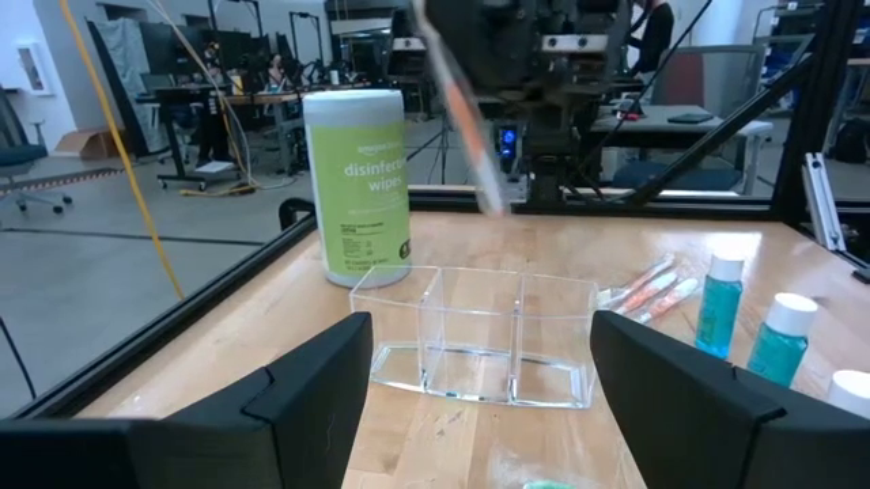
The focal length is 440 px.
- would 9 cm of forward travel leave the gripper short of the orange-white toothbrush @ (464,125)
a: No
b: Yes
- b
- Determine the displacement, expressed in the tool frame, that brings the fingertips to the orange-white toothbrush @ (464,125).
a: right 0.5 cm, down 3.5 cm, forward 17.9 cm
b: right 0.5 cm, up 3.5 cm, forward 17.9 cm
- b
